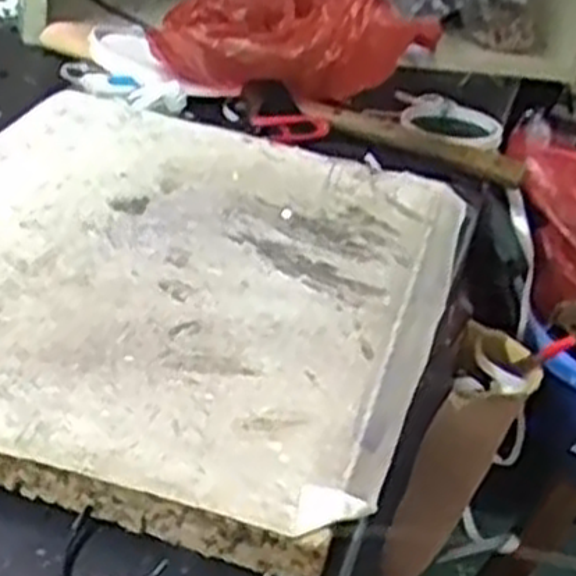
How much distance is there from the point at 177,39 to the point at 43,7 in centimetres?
16.1

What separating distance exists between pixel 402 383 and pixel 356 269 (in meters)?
0.109

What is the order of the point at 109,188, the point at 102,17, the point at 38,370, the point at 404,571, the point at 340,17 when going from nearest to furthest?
the point at 38,370 < the point at 109,188 < the point at 404,571 < the point at 340,17 < the point at 102,17

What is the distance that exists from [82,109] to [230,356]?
0.329 meters

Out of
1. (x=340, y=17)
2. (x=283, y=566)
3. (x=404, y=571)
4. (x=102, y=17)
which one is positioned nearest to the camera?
(x=283, y=566)

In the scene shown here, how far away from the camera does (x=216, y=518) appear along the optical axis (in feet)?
1.392

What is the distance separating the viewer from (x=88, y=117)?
0.761 m

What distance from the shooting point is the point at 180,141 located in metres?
0.739

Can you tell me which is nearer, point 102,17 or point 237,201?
point 237,201

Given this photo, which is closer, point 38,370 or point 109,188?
point 38,370

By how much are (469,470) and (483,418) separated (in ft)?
0.151

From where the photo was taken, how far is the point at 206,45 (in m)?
0.859

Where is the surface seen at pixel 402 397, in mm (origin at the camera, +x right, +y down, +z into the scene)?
(59, 56, 533)

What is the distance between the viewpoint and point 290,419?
19.04 inches

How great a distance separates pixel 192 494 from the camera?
0.429 meters

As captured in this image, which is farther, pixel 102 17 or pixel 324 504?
pixel 102 17

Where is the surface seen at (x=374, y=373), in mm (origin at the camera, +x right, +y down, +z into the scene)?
(44, 44, 532)

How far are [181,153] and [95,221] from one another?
11.9 centimetres

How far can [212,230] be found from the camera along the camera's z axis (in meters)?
0.640

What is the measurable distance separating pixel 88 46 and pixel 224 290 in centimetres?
43.2

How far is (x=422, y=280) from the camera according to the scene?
644mm

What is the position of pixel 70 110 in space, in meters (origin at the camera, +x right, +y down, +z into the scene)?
(-0.163, -0.132, 0.771)

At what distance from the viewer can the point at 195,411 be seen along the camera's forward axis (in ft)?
1.578
